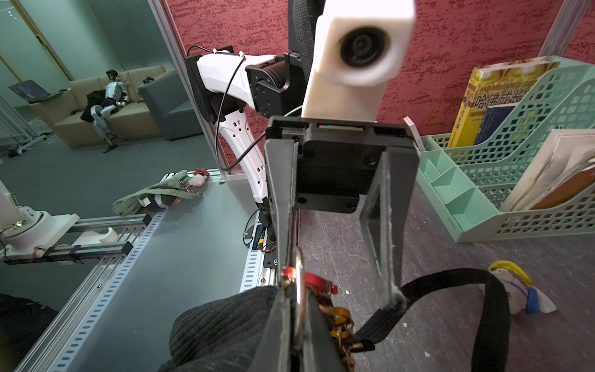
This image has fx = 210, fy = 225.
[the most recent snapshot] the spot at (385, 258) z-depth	10.7cm
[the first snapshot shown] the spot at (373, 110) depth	13.7cm
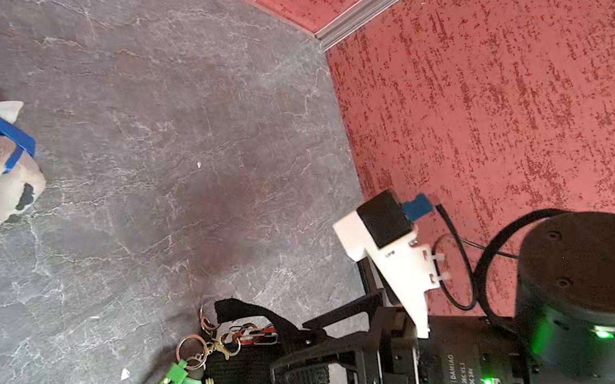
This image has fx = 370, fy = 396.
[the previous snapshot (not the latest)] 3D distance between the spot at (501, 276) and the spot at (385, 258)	45.9cm
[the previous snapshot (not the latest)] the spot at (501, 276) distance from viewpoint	40.1cm
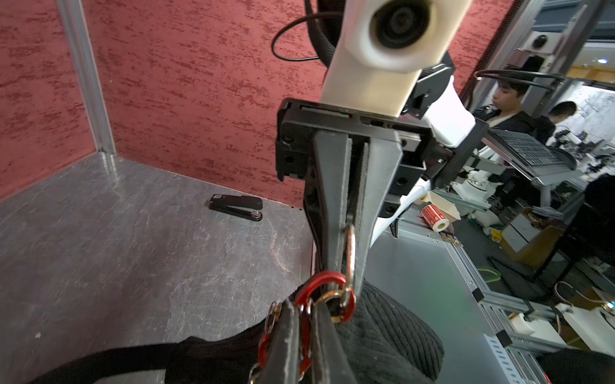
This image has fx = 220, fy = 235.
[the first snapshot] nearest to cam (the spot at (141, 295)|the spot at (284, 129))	the spot at (284, 129)
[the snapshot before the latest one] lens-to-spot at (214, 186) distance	46.3cm
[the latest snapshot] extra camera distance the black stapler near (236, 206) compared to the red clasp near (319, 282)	53.6cm
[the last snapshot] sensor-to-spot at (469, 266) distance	75.1cm
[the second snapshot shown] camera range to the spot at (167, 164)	41.1cm
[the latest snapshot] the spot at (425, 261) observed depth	70.8cm
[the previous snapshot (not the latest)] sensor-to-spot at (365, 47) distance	89.2cm
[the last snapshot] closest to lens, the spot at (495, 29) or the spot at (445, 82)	the spot at (445, 82)
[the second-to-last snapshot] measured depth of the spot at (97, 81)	36.5cm
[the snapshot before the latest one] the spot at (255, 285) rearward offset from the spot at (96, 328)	18.4cm
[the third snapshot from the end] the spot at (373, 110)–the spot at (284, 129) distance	5.9cm
